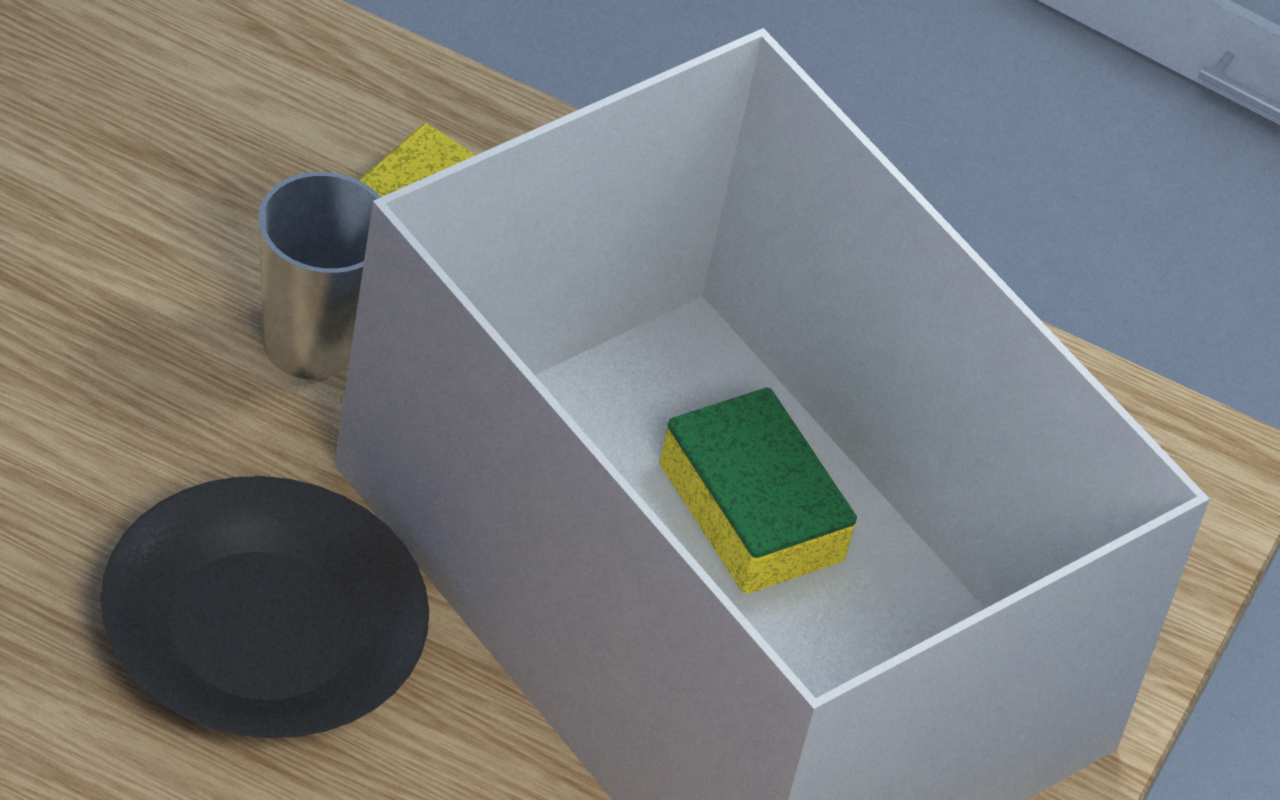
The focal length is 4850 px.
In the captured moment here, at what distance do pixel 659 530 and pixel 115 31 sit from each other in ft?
2.089

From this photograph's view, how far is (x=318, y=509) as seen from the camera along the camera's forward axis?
265.4cm

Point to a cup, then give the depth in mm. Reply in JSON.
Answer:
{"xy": [312, 270], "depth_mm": 2649}

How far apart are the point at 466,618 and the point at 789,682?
1.038ft

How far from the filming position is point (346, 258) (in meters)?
2.731

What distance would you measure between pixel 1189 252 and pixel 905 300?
1.140m

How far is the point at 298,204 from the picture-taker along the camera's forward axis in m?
2.704

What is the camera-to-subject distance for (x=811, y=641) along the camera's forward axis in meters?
2.662

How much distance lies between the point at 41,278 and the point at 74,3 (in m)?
0.220

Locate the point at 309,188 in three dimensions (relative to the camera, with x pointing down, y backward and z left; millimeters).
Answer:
(-118, -2699, 184)

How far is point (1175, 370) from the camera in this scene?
3.659m

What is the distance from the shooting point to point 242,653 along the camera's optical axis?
8.534 feet

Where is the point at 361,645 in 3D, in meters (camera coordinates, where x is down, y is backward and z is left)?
(0.132, -2.613, 0.150)

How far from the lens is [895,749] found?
2.457 m

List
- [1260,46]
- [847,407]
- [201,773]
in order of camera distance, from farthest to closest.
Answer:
1. [1260,46]
2. [847,407]
3. [201,773]

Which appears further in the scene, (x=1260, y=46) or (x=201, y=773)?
(x=1260, y=46)

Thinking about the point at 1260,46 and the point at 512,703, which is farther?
the point at 1260,46

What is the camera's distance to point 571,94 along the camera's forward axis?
147.81 inches
